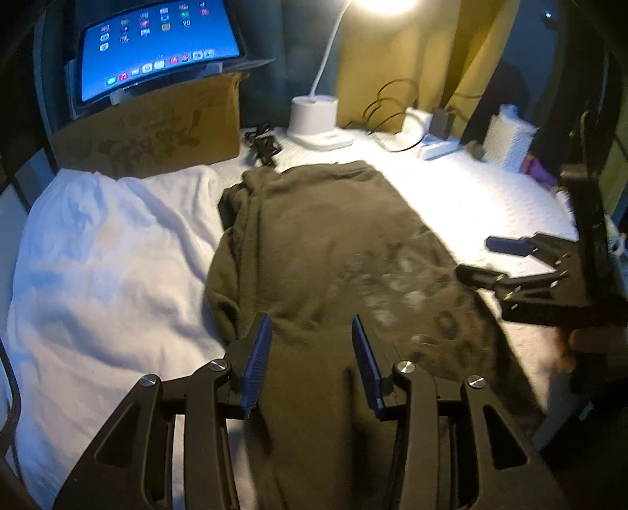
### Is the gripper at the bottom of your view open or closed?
The gripper is open, with a gap between its two fingers.

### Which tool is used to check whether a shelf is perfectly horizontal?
A spirit level

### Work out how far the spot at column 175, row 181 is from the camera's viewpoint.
194 millimetres

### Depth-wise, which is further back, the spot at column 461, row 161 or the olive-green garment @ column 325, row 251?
the spot at column 461, row 161

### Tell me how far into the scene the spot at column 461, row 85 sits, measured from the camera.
339 millimetres

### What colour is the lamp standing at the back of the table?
White

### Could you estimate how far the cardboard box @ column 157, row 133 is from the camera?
223 millimetres

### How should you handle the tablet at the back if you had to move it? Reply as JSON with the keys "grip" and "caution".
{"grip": "hold it gently by its edges", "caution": "avoid pressing on the screen or dropping it"}

